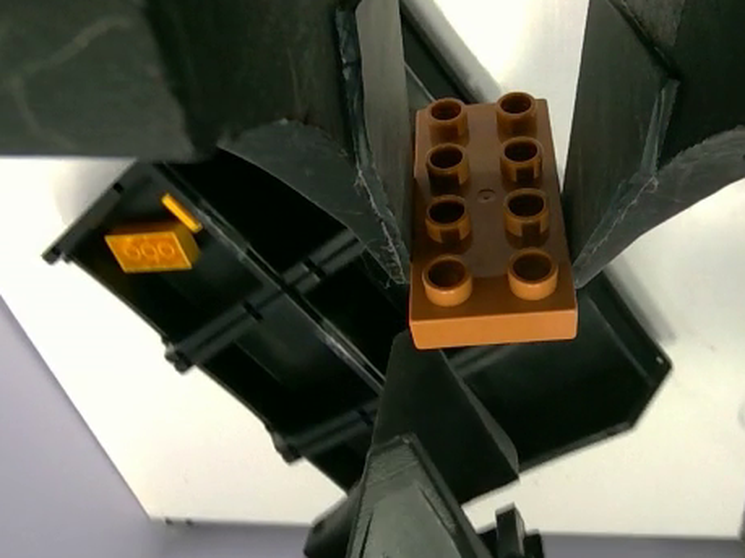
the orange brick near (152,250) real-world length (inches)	3
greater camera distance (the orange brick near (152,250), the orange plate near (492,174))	orange brick
